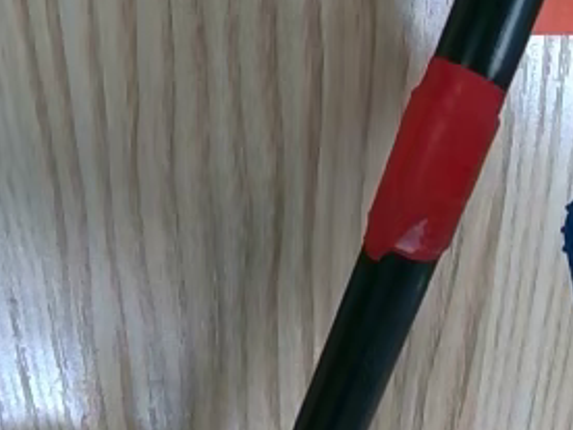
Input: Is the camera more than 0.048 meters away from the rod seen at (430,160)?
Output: Yes
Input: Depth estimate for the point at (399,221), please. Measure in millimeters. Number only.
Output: 112
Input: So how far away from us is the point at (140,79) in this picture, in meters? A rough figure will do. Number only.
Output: 0.12
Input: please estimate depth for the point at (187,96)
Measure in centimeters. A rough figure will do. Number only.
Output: 12
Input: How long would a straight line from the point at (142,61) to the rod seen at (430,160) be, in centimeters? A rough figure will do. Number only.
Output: 4
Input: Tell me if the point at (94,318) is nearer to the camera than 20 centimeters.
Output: Yes
